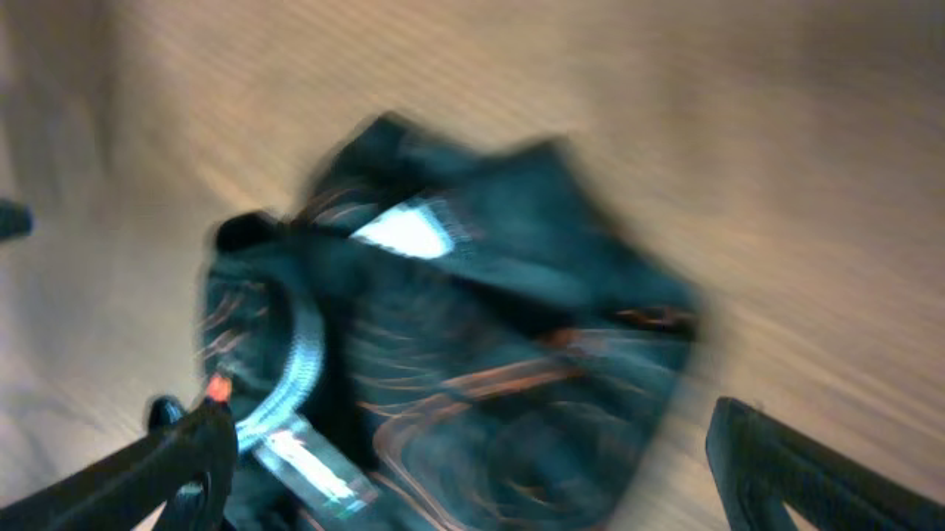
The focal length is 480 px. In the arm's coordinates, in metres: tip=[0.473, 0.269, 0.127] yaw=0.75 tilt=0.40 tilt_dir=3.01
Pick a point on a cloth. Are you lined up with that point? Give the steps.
Cloth: pixel (510, 344)
Where the gripper would land: (544, 305)
Gap right in the image ≈ -0.015 m
Gap up in the image ≈ -0.019 m
Image right, in the arm's axes = (cos(yaw), sin(yaw)) = (cos(0.75), sin(0.75)) = (0.732, 0.682)
Image up, in the arm's axes = (-sin(yaw), cos(yaw)) = (-0.682, 0.732)
Move = gap right * image right + gap up * image up = -0.015 * (0.732, 0.682) + (-0.019) * (-0.682, 0.732) = (0.002, -0.024) m
Goal = tip + move = (0.473, 0.269) + (0.002, -0.024) = (0.475, 0.245) m
Distance to move = sqrt(0.002^2 + (-0.024)^2) = 0.024 m
Lined up (within 0.02 m)? 0.024 >= 0.02, so no
